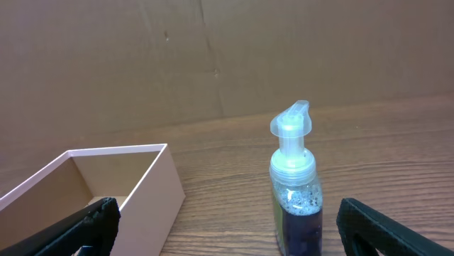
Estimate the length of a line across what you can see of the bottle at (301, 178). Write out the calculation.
True size ≈ 4.1 cm
Opposite edges: (272, 181), (317, 177)
Apparent size = √((317 - 272)² + (181 - 177)²) = 45 px
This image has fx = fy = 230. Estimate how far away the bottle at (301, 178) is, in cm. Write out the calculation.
Distance from the camera = focal length × true size / apparent size = 230 × 4.1 / 45 = 21.0 cm
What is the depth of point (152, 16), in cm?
54.1
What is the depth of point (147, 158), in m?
0.358
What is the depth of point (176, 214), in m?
0.348
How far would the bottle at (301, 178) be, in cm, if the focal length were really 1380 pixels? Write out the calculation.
Distance from the camera = focal length × true size / apparent size = 1380 × 4.1 / 45 = 125.7 cm
